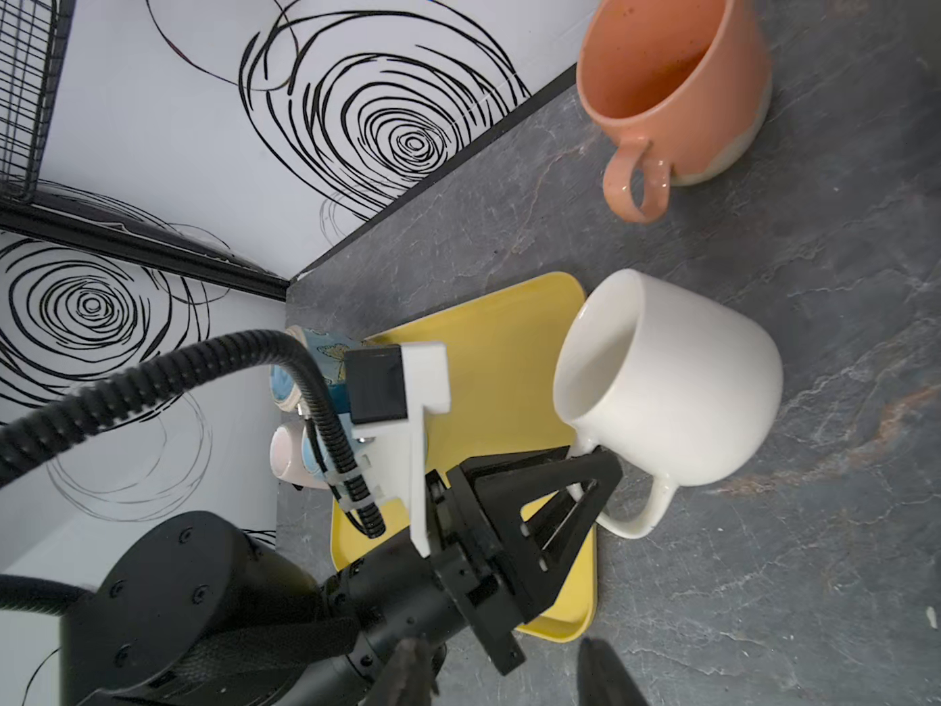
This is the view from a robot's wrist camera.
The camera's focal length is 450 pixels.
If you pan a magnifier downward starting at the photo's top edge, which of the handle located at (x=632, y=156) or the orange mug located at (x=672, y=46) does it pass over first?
the orange mug
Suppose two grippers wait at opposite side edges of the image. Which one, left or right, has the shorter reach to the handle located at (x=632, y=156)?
right
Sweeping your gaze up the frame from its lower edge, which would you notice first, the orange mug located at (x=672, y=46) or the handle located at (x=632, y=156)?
the handle
